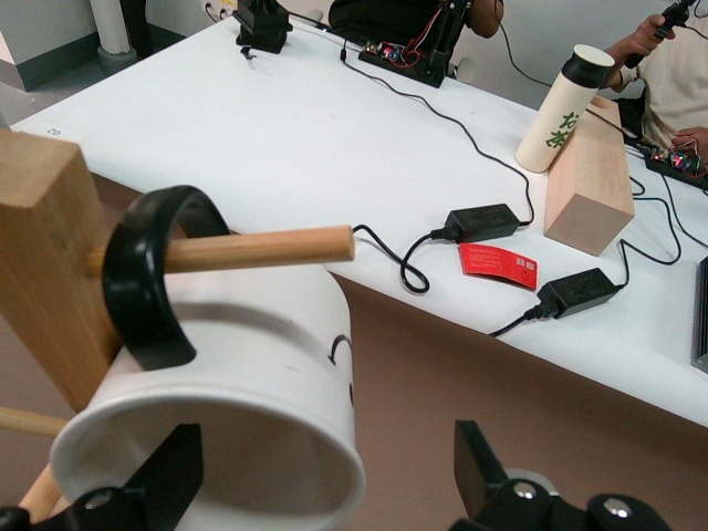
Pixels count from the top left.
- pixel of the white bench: <332, 133>
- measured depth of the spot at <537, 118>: 755 mm.
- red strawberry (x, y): Not in frame.
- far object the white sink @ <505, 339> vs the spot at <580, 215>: No white sink visible.
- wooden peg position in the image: <261, 249>
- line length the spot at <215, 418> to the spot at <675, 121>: 1484 mm.
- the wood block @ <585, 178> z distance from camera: 643 mm.
